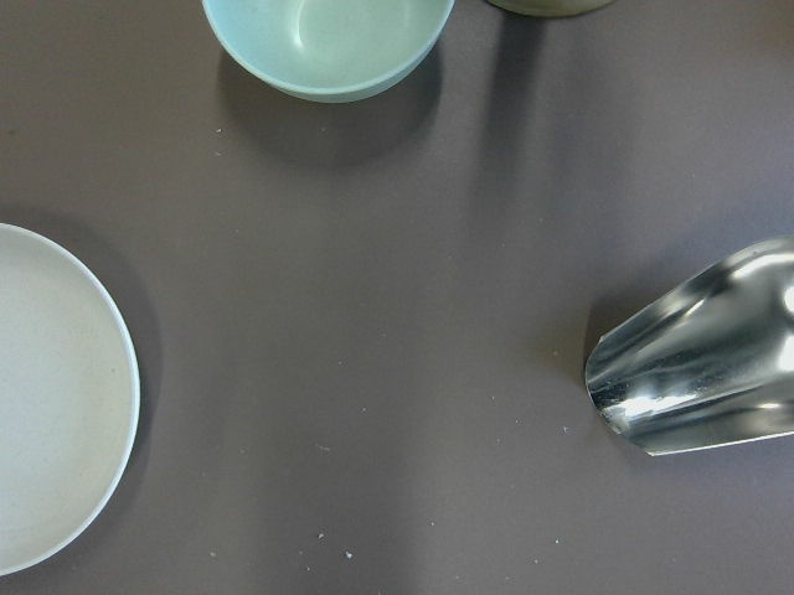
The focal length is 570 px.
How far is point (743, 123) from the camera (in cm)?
33.1
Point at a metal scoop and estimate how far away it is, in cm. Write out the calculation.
Pixel: (692, 374)
Edges: (684, 281), (713, 446)
Size in pixels = √((713 - 684)² + (446 - 281)²) = 168 px
True size ≈ 9.0 cm
Depth = focal length × true size / size in pixels = 570 × 9.0 / 168 = 30.5 cm
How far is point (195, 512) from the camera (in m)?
0.338
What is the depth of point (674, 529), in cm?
32.0
